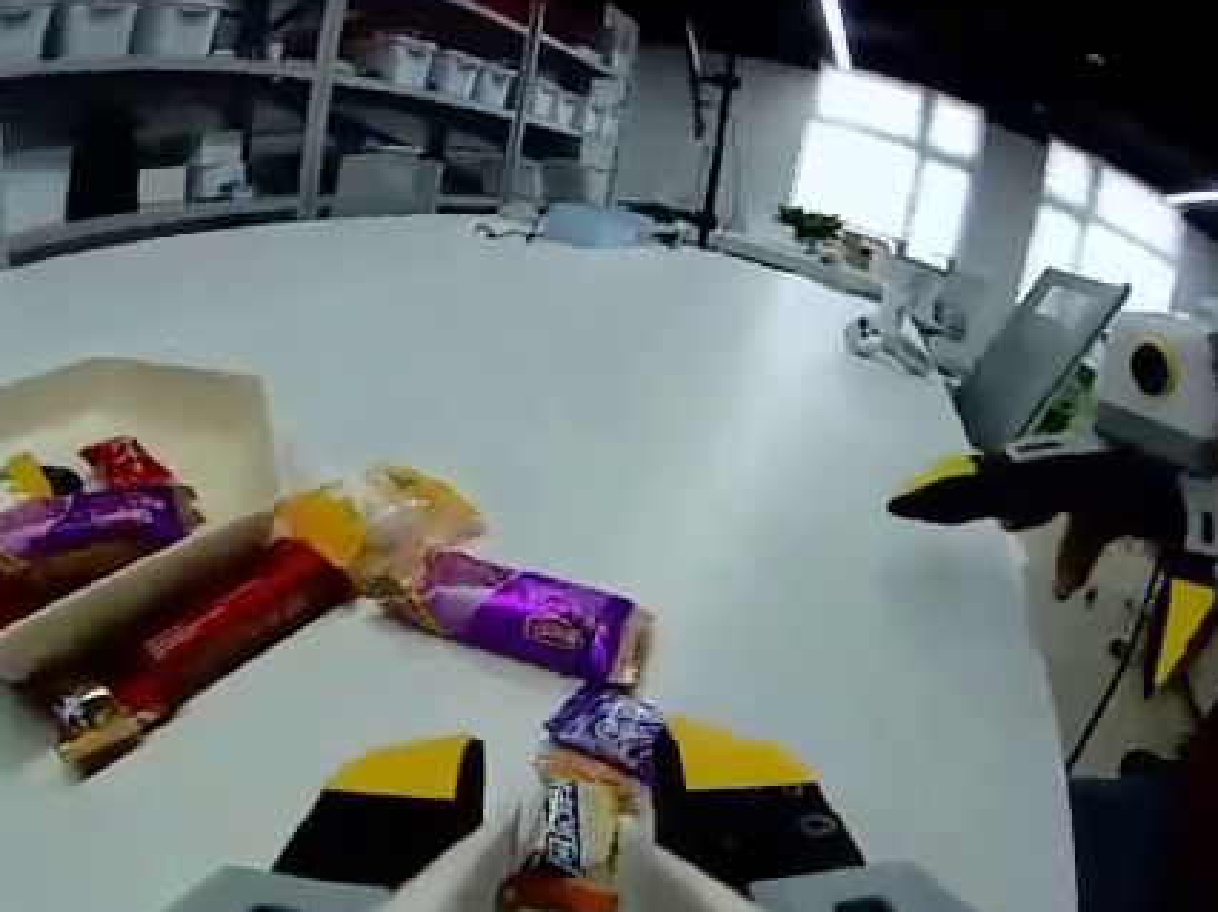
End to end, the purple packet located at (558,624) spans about 7.7 centimeters.
